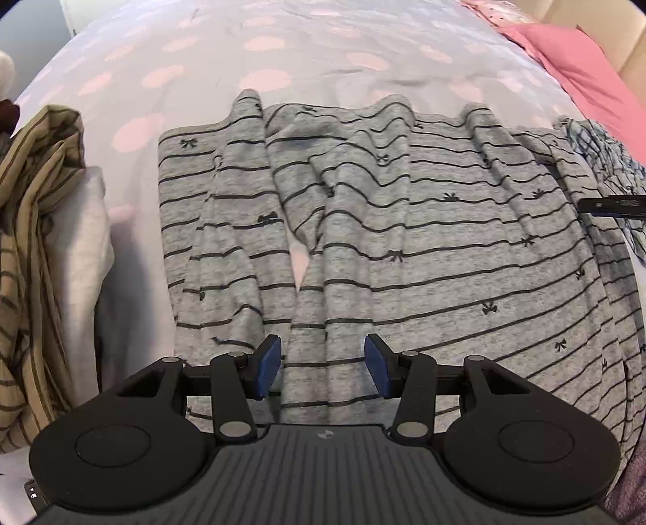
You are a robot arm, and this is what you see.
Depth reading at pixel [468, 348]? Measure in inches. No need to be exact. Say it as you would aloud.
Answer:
Nine inches
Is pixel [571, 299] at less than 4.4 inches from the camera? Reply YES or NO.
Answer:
NO
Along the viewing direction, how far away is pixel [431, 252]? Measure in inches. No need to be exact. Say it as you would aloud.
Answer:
Ten inches
